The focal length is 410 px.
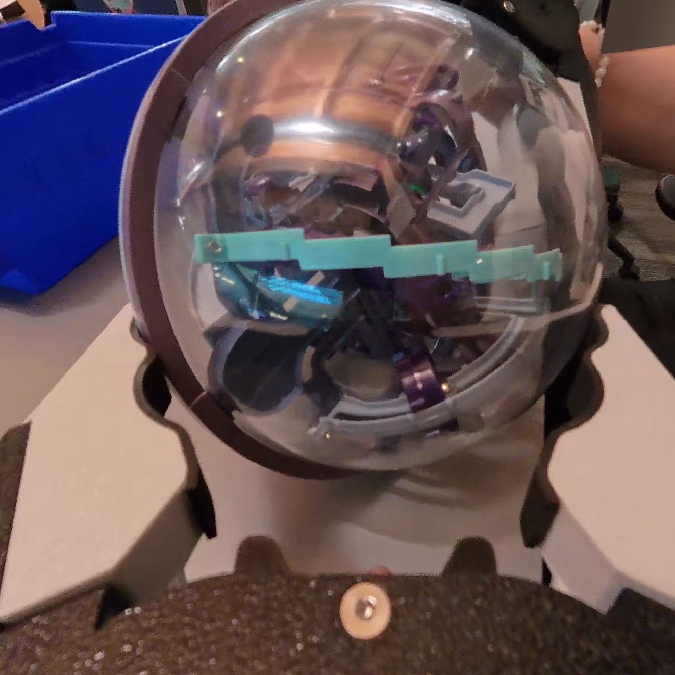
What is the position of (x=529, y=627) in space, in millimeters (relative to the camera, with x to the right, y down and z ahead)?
(23, 34, 48)

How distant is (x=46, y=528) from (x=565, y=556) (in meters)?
0.081

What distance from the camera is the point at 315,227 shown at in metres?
0.096

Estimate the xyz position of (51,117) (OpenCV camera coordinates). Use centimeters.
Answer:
(-16.9, -13.3, 25.8)

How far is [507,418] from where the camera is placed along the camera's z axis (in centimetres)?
10.8

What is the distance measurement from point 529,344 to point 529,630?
6.5cm

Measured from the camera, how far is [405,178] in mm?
91

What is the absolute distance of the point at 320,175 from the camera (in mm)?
92

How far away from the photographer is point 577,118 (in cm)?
9.9

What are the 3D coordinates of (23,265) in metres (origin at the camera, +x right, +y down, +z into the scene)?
(-0.193, -0.047, 0.271)

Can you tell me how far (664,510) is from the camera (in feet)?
0.203

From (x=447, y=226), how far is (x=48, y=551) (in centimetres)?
9.2

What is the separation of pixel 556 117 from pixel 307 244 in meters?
0.069

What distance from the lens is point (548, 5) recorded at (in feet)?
0.580

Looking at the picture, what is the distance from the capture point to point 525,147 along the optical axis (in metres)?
0.093

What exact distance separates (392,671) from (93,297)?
297mm

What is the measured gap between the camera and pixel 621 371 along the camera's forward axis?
0.294 feet
